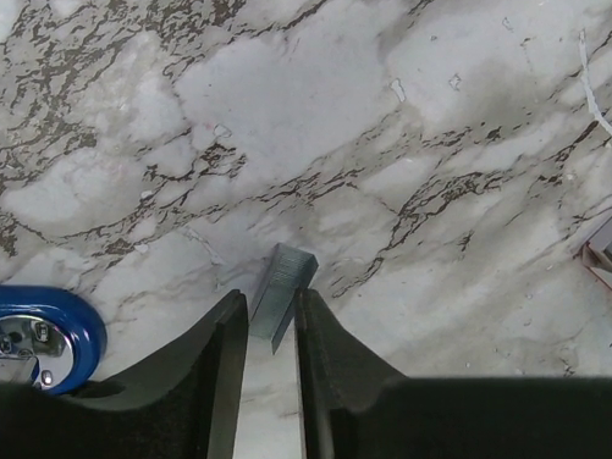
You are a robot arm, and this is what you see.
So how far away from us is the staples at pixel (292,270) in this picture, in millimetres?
155
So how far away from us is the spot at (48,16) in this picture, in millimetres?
118
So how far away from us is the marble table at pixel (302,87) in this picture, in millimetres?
135
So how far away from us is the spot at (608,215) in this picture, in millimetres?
167
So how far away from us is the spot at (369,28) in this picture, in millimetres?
132
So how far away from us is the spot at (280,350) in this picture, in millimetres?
168
